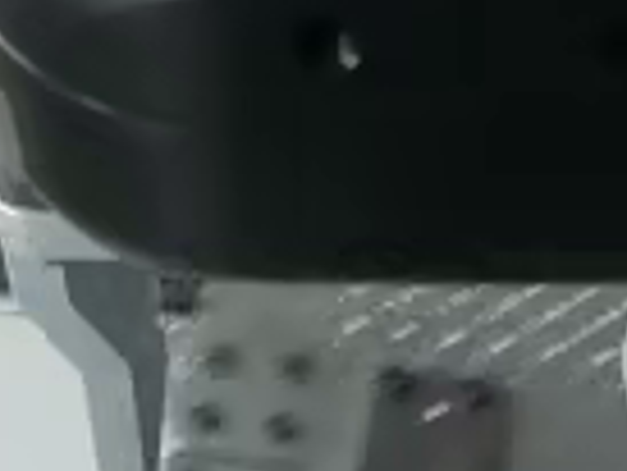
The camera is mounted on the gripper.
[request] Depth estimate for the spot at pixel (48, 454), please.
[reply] 550 mm
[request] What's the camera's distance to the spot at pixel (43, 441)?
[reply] 555 mm
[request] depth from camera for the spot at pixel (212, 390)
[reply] 548 mm
